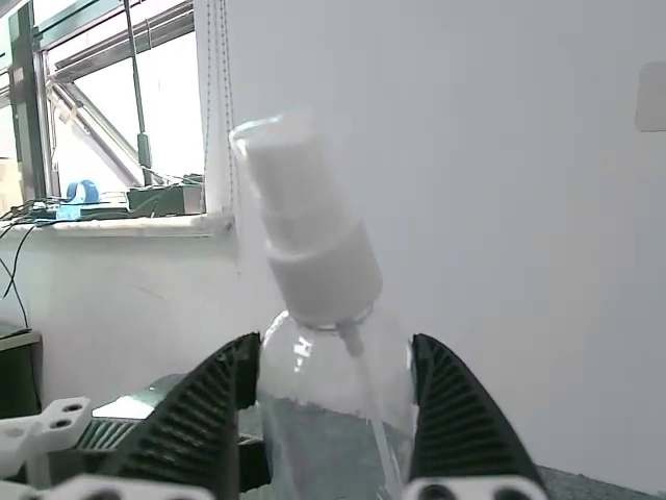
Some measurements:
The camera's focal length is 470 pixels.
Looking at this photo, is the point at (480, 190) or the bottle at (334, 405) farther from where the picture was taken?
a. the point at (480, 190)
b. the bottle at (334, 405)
a
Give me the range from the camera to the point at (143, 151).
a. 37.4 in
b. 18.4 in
a
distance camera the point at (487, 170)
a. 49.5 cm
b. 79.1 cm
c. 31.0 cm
a
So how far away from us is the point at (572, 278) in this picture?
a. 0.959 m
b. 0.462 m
b
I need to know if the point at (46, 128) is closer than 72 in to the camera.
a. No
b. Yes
b
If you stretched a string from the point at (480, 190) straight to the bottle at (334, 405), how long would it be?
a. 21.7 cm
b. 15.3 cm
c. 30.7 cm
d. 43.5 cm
d
